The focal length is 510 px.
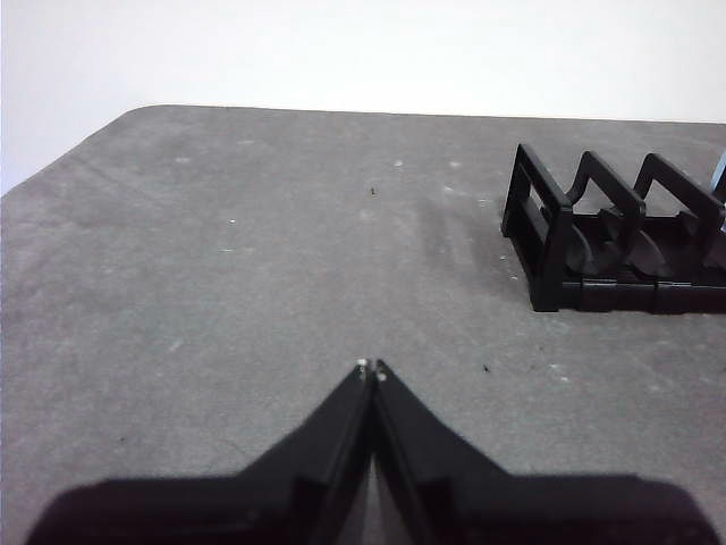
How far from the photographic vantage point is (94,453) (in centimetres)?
24.7

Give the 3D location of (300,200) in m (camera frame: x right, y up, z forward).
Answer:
(-0.069, 0.070, 0.495)

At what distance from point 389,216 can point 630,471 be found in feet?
0.950

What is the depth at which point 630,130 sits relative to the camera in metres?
0.715

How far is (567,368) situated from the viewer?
311 millimetres

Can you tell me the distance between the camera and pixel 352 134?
669mm

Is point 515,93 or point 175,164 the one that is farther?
point 515,93

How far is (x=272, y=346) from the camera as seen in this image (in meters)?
0.316

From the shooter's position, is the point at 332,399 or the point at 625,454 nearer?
the point at 332,399

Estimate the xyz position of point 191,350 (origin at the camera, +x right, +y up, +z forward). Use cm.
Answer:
(-10.8, -4.6, 31.0)

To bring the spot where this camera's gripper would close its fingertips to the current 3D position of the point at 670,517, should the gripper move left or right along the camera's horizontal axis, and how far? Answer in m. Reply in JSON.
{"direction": "right", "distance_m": 0.030}

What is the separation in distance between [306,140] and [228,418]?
1.457 ft

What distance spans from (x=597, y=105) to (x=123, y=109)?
0.692 m

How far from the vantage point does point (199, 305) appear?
1.141ft

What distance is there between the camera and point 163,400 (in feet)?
0.908

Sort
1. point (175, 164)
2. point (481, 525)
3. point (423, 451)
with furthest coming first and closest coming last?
1. point (175, 164)
2. point (423, 451)
3. point (481, 525)

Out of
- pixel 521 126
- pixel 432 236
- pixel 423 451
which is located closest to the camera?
pixel 423 451

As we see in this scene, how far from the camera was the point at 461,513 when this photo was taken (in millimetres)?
52

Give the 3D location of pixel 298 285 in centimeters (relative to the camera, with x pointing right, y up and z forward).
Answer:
(-5.3, -0.9, 37.2)

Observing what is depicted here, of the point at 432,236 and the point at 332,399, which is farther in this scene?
the point at 432,236

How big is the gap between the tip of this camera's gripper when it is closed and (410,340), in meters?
0.196

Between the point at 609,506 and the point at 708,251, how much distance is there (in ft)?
1.128

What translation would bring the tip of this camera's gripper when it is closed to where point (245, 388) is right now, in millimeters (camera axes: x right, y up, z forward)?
(-70, -37, 153)

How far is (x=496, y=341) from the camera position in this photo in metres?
0.329

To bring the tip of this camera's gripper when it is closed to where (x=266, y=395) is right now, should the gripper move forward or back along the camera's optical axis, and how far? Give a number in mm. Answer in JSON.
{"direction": "forward", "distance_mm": 149}

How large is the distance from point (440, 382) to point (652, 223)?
25.4 centimetres
